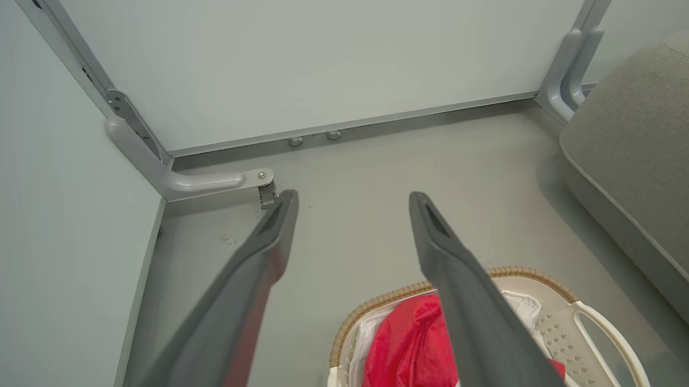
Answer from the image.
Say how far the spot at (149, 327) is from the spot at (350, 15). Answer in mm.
634 mm
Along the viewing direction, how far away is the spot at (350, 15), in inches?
18.5 in
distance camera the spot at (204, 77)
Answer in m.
0.499 m
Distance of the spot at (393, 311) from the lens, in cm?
32.5 cm
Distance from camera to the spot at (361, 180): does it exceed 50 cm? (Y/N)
Y
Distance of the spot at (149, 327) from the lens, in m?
0.456 m
